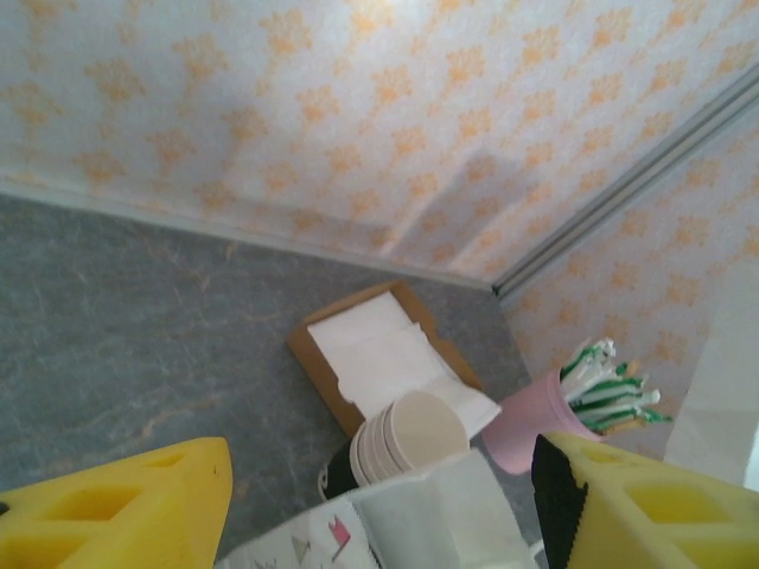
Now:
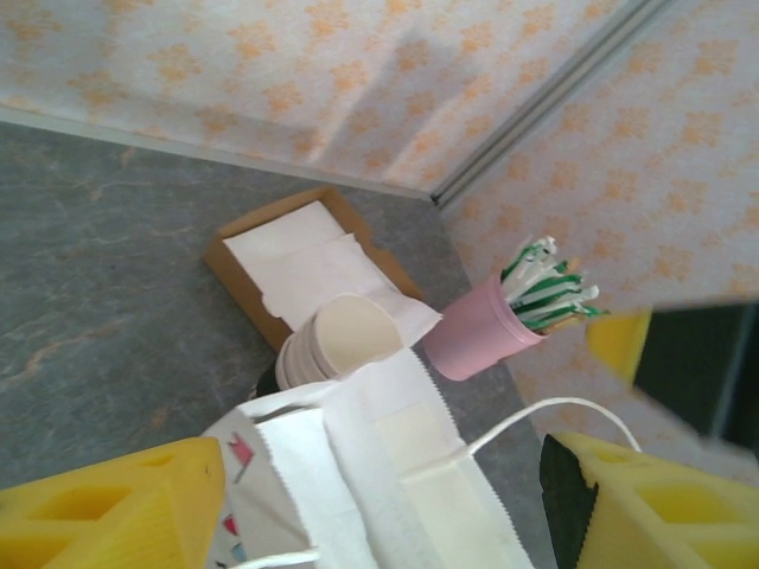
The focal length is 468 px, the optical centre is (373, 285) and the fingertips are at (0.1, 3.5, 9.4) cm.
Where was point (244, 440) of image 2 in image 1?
[342, 523]
